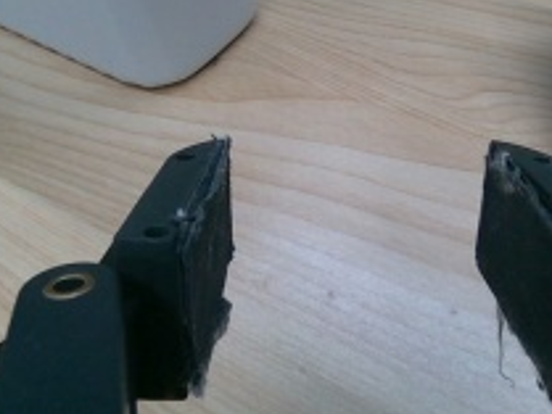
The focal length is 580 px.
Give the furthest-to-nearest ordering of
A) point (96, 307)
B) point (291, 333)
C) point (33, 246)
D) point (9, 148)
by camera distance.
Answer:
point (9, 148)
point (33, 246)
point (291, 333)
point (96, 307)

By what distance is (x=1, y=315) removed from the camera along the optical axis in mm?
170

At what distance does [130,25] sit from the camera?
0.192m

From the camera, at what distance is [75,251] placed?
0.589ft

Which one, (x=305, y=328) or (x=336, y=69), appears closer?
(x=305, y=328)

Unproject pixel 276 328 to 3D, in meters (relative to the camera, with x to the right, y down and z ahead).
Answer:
(0.000, 0.032, 0.157)

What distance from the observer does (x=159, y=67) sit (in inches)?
8.18

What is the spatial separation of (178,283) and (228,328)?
88 millimetres

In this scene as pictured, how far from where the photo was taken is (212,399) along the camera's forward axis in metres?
0.149

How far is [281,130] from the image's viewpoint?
0.199 m

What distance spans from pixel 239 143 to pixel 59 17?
0.083 meters

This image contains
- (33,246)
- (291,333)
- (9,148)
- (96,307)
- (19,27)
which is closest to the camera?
(96,307)

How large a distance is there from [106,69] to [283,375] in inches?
5.35

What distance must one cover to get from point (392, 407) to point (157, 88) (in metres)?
0.142

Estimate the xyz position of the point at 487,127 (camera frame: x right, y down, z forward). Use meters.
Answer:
(0.072, -0.027, 0.189)

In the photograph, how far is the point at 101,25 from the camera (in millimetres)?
197

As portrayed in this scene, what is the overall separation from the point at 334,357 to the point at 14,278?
9.8 centimetres

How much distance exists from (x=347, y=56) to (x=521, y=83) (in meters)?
0.065

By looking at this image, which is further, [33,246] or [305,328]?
[33,246]

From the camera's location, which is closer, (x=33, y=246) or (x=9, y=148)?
(x=33, y=246)

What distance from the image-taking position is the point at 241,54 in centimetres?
22.6

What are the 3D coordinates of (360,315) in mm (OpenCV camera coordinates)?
(23, 29, 157)

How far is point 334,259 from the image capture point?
0.167 meters
